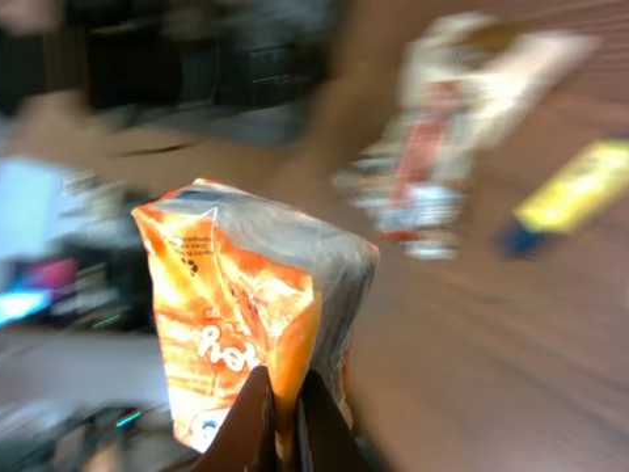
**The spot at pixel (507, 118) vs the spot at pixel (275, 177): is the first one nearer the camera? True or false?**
True

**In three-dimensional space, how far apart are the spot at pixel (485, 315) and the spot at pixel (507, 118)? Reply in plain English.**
16.9 centimeters

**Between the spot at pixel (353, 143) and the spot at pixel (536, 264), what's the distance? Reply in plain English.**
Best guess: 30.0 centimeters.

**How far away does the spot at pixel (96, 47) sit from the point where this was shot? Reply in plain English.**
30.5 centimeters.

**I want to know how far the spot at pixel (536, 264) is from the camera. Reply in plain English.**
Roughly 34.0 centimeters from the viewpoint.

